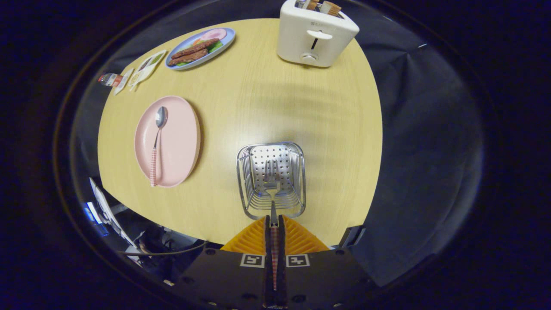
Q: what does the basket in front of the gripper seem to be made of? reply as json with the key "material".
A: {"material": "metal"}
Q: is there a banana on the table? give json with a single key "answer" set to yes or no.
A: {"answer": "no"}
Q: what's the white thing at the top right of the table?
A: it's a toaster with bread in it.
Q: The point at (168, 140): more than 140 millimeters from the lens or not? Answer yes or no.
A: Yes.
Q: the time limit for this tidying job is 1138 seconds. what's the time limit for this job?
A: the time limit is 1138 seconds.
